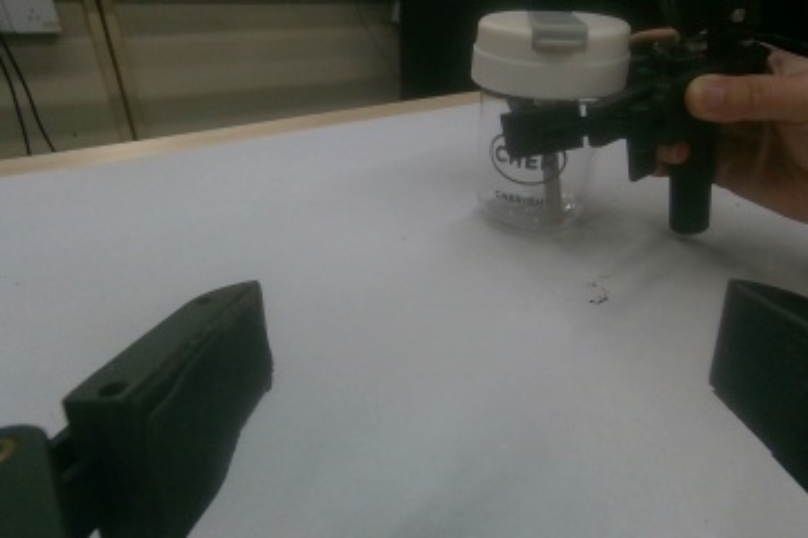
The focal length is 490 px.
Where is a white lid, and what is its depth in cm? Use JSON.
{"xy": [548, 54], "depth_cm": 23.2}
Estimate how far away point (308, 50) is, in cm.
156.0
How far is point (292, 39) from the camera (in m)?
1.509
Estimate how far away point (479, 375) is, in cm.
20.2
